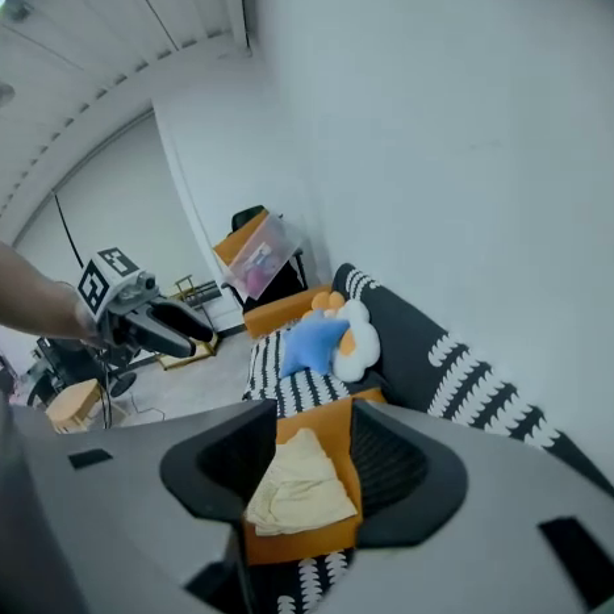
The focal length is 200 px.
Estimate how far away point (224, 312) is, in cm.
200.0
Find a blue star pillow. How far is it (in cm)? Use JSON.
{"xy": [310, 343], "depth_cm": 76.5}
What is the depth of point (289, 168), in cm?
145.7
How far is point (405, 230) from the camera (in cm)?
46.1
